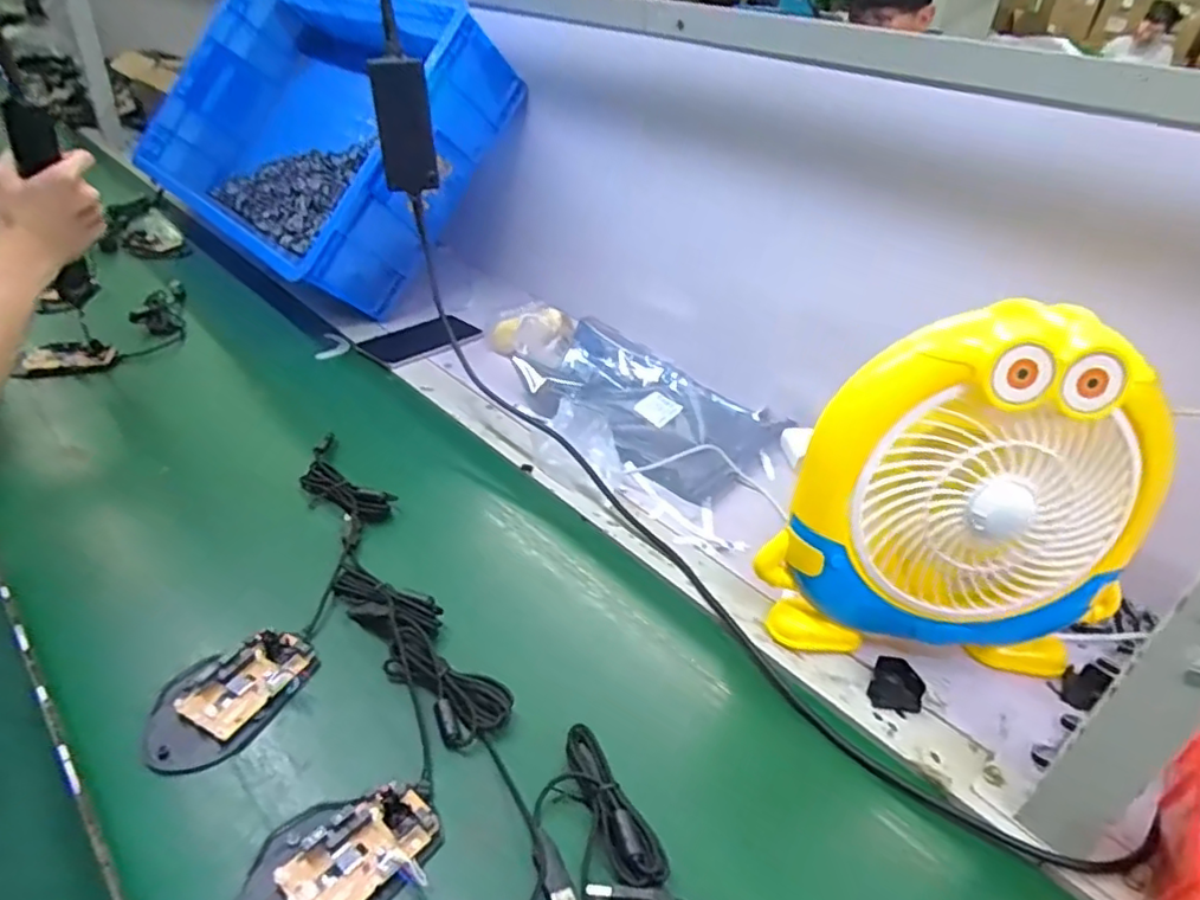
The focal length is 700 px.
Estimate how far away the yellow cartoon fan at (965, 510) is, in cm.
49.4
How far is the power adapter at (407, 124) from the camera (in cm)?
67.2
